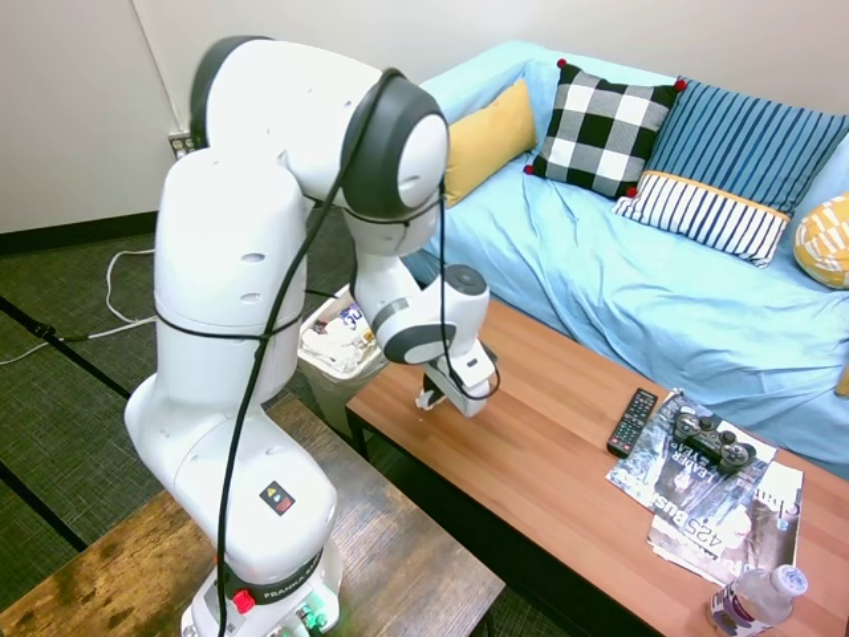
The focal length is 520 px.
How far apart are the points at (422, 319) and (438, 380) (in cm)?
21.5
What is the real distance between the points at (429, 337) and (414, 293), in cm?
7.9
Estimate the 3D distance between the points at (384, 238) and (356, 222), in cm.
4.0
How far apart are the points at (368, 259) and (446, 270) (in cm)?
11.5
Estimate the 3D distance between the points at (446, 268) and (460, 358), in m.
0.16
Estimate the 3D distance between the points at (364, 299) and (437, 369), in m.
0.21
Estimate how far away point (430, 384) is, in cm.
96.5
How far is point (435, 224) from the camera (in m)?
0.57
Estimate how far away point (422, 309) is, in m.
0.74
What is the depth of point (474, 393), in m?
0.85
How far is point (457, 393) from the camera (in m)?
0.89
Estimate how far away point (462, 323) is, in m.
0.78
